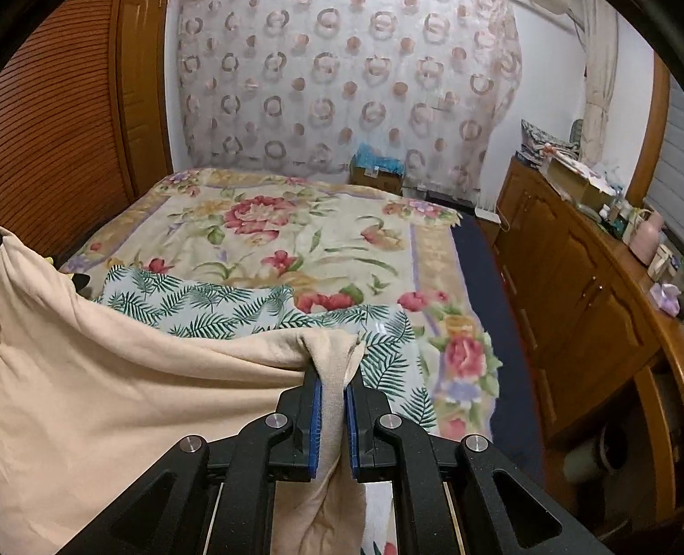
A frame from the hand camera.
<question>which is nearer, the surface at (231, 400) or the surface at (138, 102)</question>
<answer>surface at (231, 400)</answer>
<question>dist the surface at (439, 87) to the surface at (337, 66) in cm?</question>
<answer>63.2</answer>
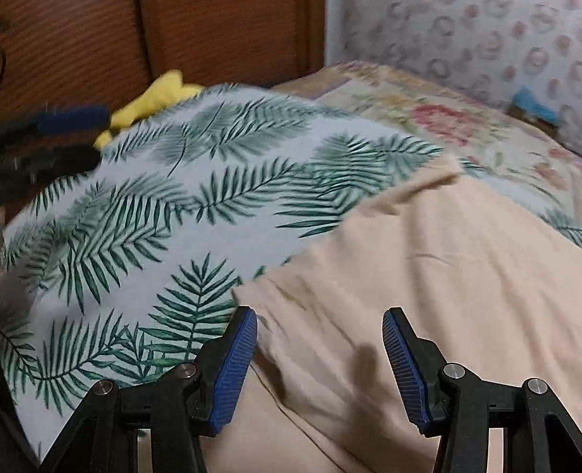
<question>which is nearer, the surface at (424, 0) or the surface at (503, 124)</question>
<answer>surface at (503, 124)</answer>
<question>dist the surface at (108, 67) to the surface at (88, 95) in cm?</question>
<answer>9.8</answer>
